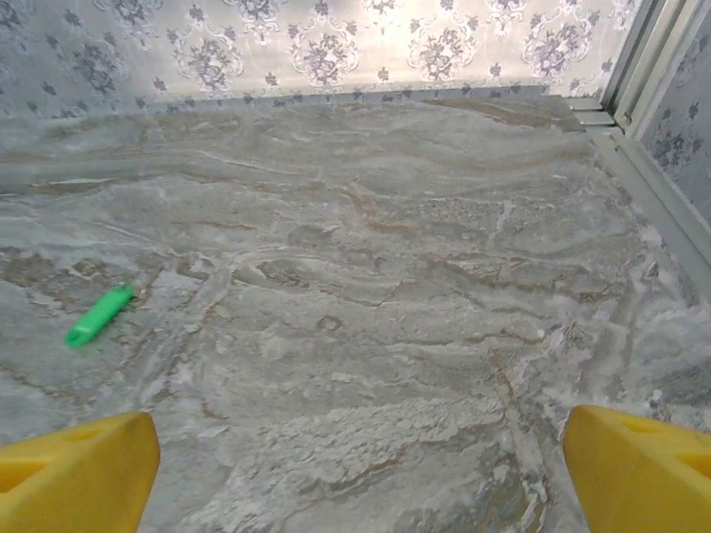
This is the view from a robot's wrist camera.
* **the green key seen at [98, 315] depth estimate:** 264 millimetres
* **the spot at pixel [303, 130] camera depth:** 405 millimetres
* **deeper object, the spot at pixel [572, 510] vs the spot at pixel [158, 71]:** the spot at pixel [158, 71]
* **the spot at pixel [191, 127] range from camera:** 415 millimetres
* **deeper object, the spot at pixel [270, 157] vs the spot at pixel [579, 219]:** the spot at pixel [270, 157]
